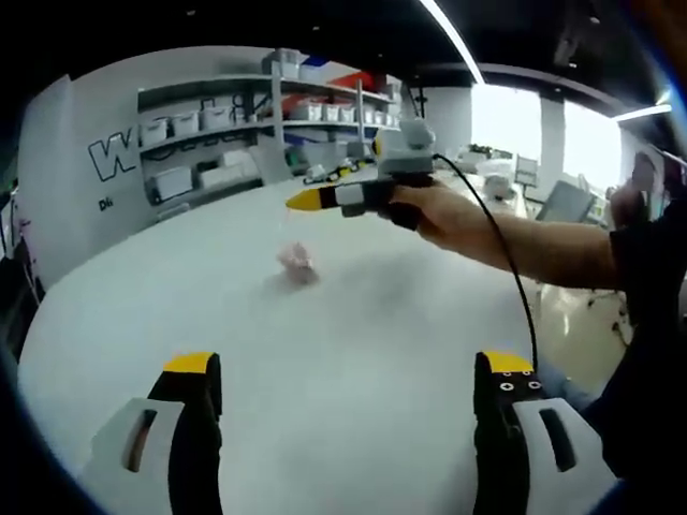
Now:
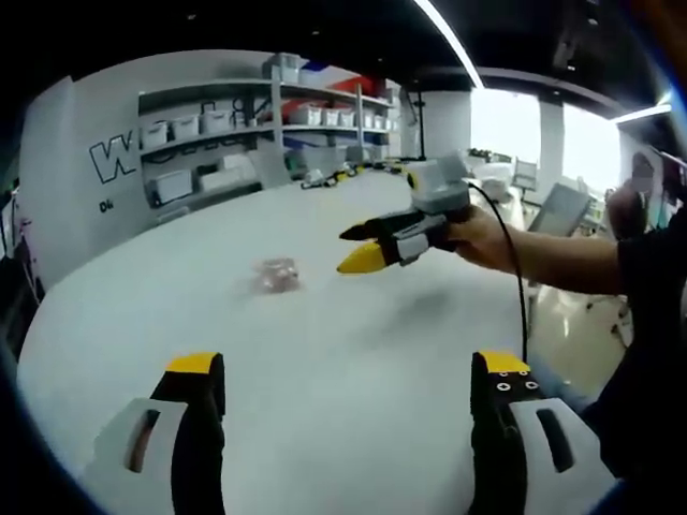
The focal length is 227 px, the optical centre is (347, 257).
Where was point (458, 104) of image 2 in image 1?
[459, 100]
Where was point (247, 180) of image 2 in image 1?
[248, 176]
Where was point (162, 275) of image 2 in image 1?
[163, 273]
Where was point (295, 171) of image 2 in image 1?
[296, 166]
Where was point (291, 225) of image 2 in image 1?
[294, 221]
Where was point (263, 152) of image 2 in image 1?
[264, 148]
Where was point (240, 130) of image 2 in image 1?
[240, 126]
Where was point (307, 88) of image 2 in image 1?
[307, 84]
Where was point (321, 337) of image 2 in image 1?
[331, 336]
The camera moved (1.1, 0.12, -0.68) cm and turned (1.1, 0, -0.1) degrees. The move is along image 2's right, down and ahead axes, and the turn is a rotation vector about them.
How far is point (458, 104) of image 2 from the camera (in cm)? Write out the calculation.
Match in image 1: (459, 100)
Lens distortion: too large to triangulate
Depth: about 404.0 cm
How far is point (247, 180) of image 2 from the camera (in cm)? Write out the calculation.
Match in image 1: (248, 176)
Lens distortion: too large to triangulate
Depth: about 218.3 cm
